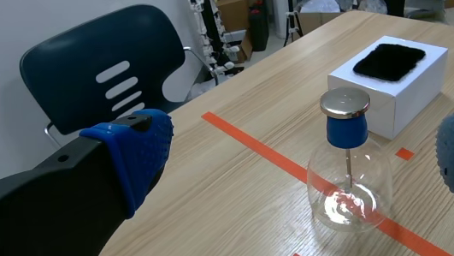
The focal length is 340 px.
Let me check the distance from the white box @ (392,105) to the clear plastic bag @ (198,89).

1756mm

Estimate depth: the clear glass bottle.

336mm

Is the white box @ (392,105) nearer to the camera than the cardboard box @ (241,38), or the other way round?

the white box

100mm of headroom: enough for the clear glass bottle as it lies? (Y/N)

N

